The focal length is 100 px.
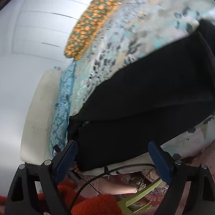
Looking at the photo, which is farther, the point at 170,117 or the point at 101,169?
the point at 101,169

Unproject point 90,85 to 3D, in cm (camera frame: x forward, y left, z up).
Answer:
(59.8, 10.1, 13.4)

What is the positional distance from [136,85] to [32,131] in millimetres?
1282

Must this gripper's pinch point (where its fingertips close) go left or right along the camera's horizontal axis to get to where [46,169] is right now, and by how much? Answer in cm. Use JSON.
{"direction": "left", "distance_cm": 5.5}

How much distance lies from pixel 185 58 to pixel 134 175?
78.0 cm

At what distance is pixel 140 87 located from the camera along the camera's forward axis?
0.20m

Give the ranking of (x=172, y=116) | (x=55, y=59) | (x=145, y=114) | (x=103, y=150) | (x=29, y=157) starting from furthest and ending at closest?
(x=55, y=59), (x=29, y=157), (x=103, y=150), (x=145, y=114), (x=172, y=116)

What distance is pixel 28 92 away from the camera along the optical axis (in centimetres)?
137.0

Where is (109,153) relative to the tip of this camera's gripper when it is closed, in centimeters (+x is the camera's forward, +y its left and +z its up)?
(12.2, 0.3, -7.6)

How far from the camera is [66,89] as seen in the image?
117.2cm

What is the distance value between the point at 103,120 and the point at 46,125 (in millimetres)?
1095

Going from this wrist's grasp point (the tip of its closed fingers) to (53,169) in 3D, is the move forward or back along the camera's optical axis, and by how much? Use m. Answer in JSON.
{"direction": "back", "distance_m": 0.065}

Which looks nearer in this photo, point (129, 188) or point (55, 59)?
point (129, 188)

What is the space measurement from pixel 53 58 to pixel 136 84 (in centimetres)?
269.1

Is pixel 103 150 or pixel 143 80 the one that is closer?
pixel 143 80

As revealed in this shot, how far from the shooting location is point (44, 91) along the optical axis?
1.33 metres

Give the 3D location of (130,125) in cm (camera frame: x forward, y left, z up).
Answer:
(20.6, -4.8, -3.7)

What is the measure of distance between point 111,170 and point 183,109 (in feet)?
0.77

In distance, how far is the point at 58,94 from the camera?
4.745 ft

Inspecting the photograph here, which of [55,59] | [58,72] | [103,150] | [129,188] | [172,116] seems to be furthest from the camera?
[55,59]

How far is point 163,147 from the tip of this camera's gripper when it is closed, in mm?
83

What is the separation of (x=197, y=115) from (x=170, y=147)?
6.4 centimetres

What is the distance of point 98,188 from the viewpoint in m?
0.43

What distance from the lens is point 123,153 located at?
0.20 metres

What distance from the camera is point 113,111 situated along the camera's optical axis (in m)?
0.26

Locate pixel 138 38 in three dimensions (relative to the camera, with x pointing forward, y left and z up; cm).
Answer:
(26.9, -9.6, 22.9)

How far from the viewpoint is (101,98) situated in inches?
13.13
